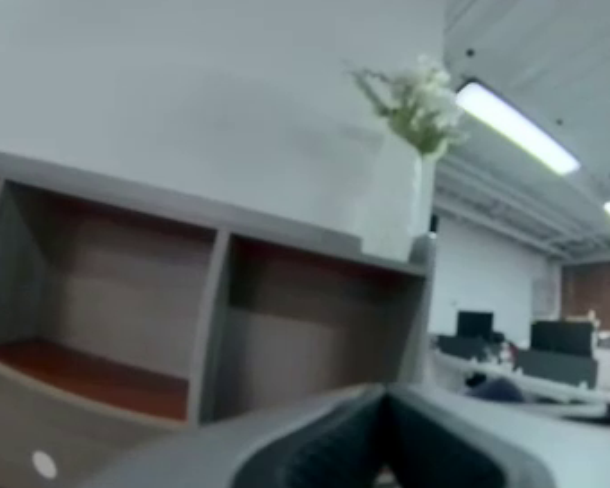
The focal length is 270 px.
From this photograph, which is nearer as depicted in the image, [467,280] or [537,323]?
[537,323]

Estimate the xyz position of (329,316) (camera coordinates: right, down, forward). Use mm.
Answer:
(36, 116, 425)

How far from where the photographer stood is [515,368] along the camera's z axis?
1.767m

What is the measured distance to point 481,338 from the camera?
236.7 cm

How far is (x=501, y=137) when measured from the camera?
1.896 metres

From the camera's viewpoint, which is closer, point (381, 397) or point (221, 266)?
point (381, 397)

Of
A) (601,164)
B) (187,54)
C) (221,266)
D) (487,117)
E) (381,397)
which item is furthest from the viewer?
(601,164)

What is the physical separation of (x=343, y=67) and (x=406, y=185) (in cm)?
35.2

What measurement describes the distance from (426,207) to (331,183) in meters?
0.196

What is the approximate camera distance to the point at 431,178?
0.510m

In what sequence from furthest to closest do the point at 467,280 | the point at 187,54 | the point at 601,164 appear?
the point at 467,280
the point at 601,164
the point at 187,54

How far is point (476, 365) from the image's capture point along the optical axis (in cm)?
218.0

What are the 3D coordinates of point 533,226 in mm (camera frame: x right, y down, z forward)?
(3458, -297, 3175)

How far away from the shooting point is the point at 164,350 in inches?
14.65

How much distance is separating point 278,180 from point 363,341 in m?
0.303

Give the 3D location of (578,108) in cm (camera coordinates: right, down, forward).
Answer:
(195.6, -108.2, 123.3)

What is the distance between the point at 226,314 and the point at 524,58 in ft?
6.879

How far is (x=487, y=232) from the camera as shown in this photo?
356.0cm

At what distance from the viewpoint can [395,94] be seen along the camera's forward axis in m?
0.368

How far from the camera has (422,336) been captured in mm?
305

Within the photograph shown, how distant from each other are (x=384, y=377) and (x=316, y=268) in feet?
0.658

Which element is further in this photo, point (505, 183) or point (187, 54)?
point (505, 183)

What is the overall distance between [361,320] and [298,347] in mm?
111
